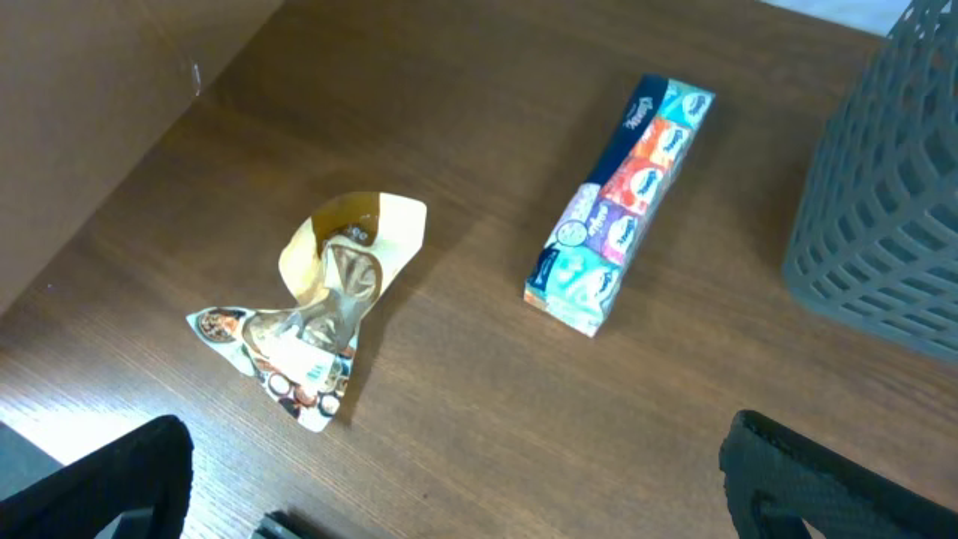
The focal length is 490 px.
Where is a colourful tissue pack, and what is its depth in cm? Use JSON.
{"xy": [621, 202], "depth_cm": 42.8}
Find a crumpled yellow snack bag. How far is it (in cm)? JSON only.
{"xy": [324, 324], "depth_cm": 41.8}
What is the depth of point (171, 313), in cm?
47.1
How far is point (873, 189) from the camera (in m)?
0.311
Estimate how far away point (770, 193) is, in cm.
48.9
